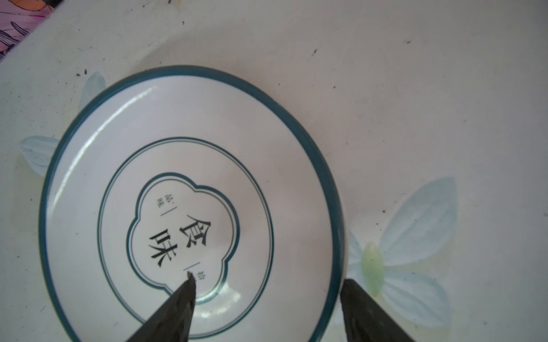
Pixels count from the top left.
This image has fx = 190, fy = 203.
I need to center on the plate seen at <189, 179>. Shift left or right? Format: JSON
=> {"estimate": "left"}
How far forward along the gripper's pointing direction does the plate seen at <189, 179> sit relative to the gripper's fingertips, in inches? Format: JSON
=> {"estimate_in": 1.8}
